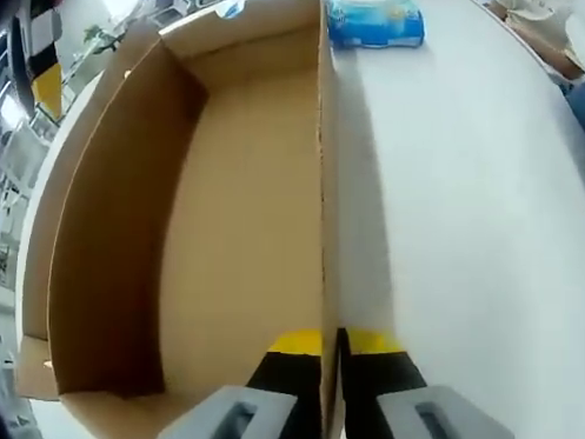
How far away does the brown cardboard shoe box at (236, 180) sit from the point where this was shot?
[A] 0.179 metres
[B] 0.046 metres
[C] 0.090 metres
[A]

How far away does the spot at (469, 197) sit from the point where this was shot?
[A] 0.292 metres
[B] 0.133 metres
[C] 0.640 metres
[B]

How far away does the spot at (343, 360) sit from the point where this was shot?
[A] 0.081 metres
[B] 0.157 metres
[A]

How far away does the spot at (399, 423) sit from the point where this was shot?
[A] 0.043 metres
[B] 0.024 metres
[A]

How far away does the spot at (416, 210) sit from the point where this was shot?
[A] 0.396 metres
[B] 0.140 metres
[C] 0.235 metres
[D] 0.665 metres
[B]

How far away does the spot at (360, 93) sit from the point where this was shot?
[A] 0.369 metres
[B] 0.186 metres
[B]

